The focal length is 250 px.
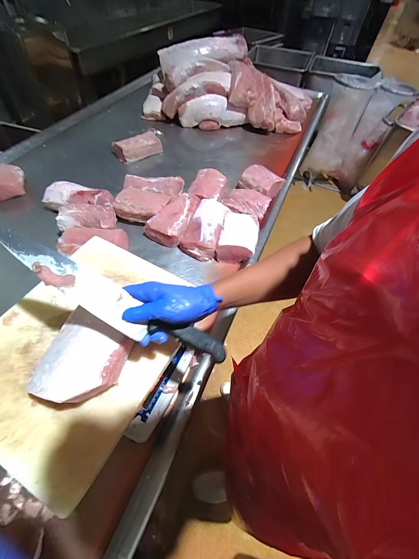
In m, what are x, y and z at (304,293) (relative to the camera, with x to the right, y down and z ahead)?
(0.105, 0.016, 0.274)

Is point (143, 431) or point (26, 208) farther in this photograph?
point (26, 208)

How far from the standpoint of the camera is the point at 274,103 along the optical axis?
1.247m

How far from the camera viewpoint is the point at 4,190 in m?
0.892

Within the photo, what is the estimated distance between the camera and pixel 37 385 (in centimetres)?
34.5

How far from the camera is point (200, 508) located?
106.8 cm

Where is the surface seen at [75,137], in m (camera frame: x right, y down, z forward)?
(-0.676, -0.719, 1.249)

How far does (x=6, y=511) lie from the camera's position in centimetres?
43.1

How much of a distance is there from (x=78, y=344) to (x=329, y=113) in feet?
8.237

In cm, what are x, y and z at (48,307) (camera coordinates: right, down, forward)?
(-30.1, 5.2, 46.3)

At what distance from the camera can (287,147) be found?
1.397m

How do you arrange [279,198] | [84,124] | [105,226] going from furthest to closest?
[84,124]
[279,198]
[105,226]

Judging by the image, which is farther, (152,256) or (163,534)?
(163,534)

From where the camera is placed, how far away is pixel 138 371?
1.344 ft

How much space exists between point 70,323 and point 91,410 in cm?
13.9

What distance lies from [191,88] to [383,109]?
1.765m

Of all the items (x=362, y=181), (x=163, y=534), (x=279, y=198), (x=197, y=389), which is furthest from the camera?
(x=362, y=181)

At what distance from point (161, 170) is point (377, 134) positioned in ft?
6.954

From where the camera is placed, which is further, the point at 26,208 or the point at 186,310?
the point at 26,208

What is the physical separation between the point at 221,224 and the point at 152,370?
1.727 ft

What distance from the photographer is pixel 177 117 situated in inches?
52.52

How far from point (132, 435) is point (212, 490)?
927 millimetres

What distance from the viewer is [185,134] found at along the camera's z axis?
1313 millimetres
